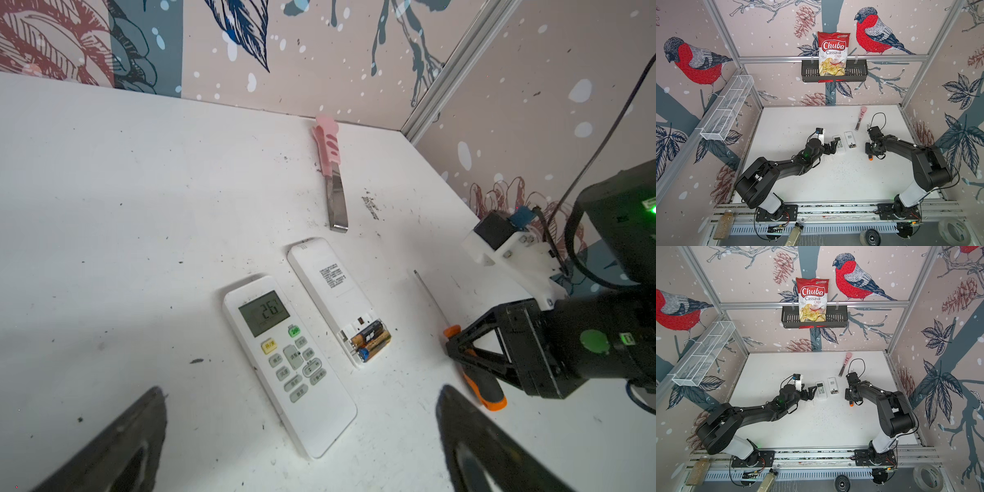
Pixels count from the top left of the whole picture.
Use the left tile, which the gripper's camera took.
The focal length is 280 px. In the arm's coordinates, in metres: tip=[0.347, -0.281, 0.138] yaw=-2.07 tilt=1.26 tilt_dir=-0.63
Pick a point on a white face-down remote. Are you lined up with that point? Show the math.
White face-down remote: at (327, 289)
Spot straight below the gripper: (222, 458)
Gap right in the image ≈ 0.077 m
Gap up in the image ≈ 0.128 m
Image right, in the arm's axes = (cos(yaw), sin(yaw)) = (cos(-2.07), sin(-2.07)) = (-0.479, -0.878)
Image up, in the arm's axes = (-sin(yaw), cos(yaw)) = (0.878, -0.479)
Move = gap right * image right + gap up * image up = 0.077 * (-0.479, -0.878) + 0.128 * (0.878, -0.479) = (0.076, -0.129) m
New position = tip + move = (0.347, -0.281) + (0.076, -0.129) = (0.423, -0.410) m
Length of the move = sqrt(0.076^2 + (-0.129)^2) = 0.150 m
Lined up (within 0.02 m)? 0.150 >= 0.02, so no
